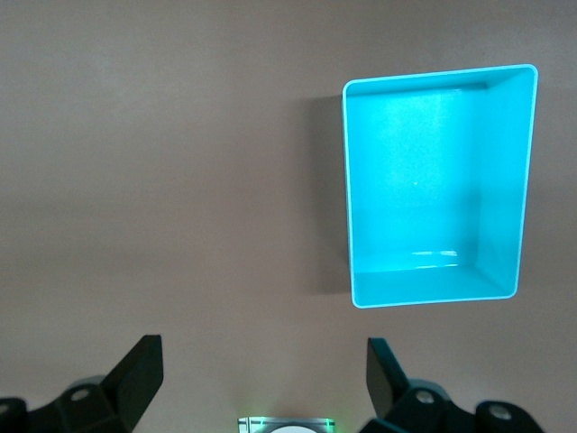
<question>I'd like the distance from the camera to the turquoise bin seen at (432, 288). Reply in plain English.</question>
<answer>Close to 54.4 cm.</answer>
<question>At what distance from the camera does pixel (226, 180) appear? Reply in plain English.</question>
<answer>The depth is 57.5 cm.</answer>
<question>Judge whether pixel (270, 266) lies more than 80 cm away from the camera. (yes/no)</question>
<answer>No.</answer>
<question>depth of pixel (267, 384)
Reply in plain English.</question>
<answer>I'd say 68.1 cm.</answer>
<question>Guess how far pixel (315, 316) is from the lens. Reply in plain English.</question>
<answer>Close to 63.7 cm.</answer>
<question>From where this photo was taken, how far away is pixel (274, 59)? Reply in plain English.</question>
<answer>About 52.3 cm from the camera.</answer>
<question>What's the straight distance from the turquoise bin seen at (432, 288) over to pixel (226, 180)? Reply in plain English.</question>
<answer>The distance is about 37.0 cm.</answer>
